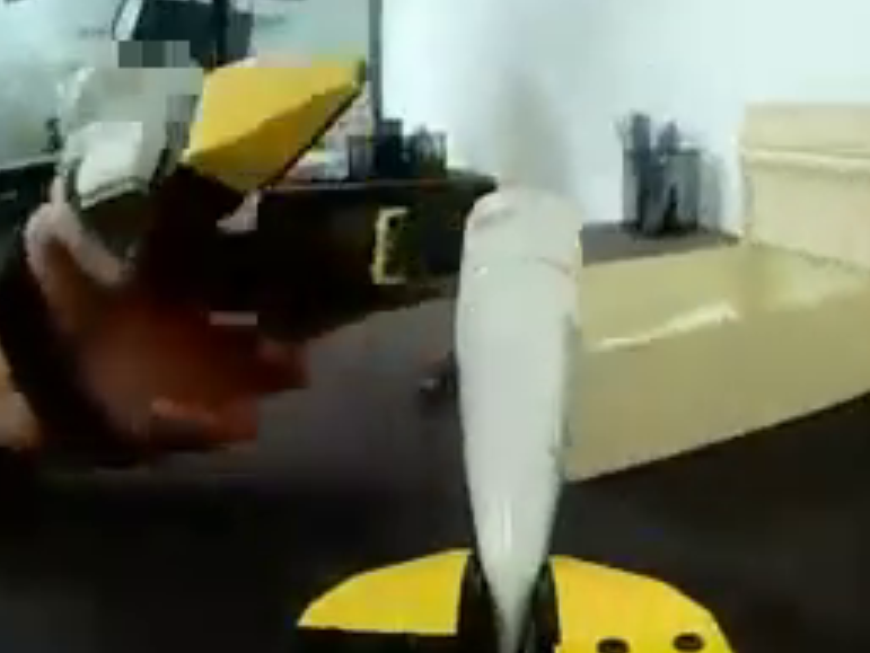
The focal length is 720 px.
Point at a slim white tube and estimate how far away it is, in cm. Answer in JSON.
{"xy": [519, 421], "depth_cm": 12.0}
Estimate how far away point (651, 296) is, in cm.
41.0
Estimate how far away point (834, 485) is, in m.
0.251
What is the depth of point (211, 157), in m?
0.157
